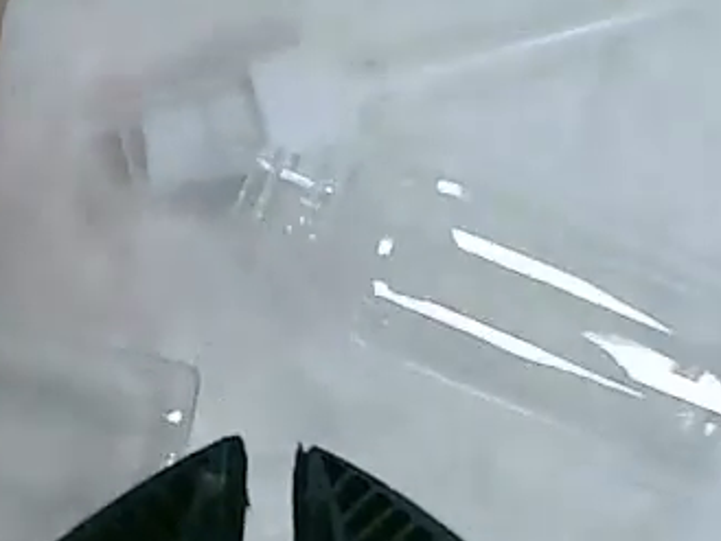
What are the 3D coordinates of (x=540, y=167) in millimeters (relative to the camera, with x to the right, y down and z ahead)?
(37, -21, 206)

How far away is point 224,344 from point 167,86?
0.052 meters

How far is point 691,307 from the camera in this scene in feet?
0.693

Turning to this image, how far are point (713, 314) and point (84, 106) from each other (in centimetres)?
13.5

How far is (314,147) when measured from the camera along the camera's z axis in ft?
0.649

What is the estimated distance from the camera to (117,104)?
19.2 cm

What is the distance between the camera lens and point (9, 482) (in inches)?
7.46

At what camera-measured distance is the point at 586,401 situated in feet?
0.680

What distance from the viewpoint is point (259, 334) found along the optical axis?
0.196 meters

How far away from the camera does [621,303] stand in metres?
0.209

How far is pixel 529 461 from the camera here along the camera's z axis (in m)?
0.205

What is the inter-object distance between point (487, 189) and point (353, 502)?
0.321ft

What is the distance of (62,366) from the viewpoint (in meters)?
0.193

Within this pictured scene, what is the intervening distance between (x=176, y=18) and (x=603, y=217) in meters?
0.095

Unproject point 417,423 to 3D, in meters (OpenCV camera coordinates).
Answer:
(0.012, 0.031, 0.201)

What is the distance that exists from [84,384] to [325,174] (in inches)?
2.52

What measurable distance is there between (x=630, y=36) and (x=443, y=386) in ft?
0.268

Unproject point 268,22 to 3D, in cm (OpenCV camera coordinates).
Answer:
(-1.8, -4.9, 19.7)
